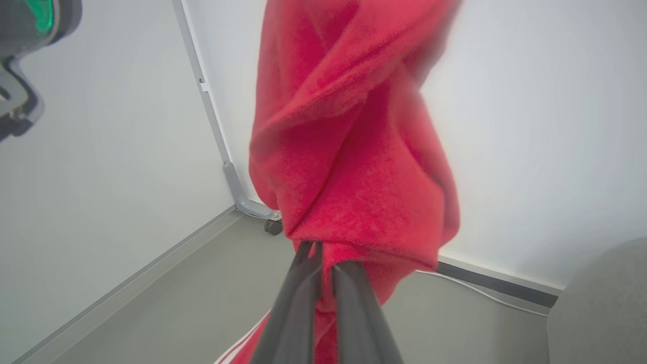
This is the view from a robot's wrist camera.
Please report the distance between the lens and the spot at <561, 103>. Round it.
39 cm

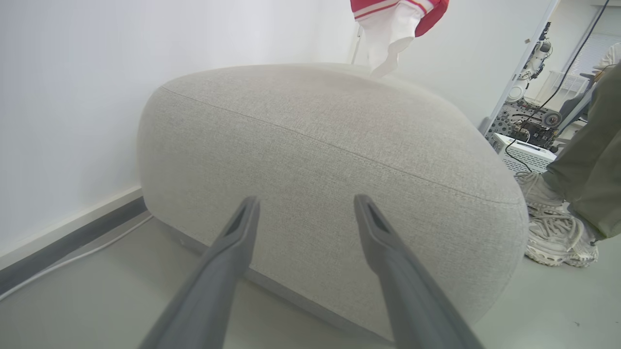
Please report the distance between the lens and the spot at <275, 61>. Round it.
86 cm

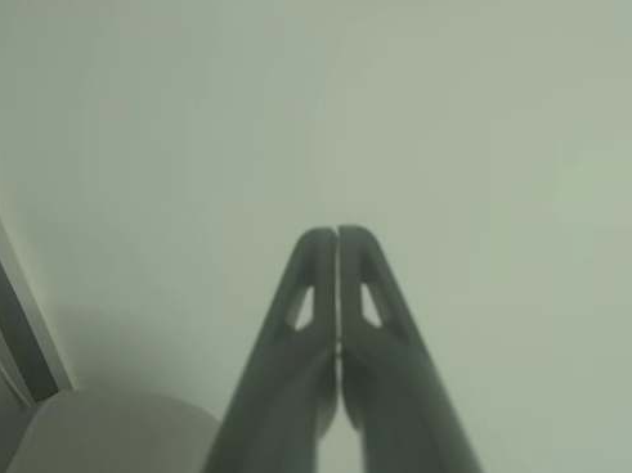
Please report the distance between the lens and the spot at <99, 171>. Round it.
74 cm

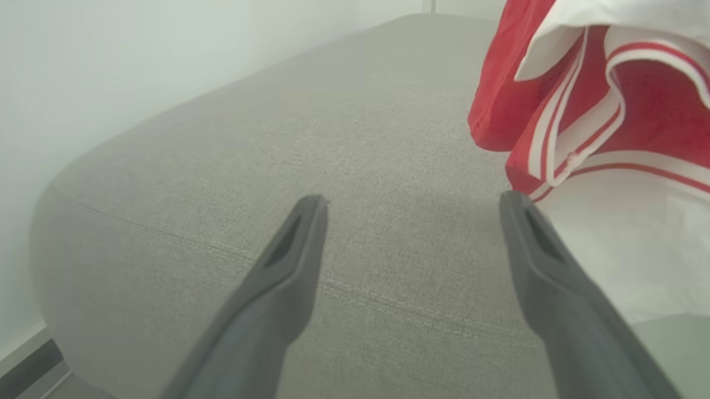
Please report the distance between the lens and the spot at <551, 287>. Round it.
8 cm

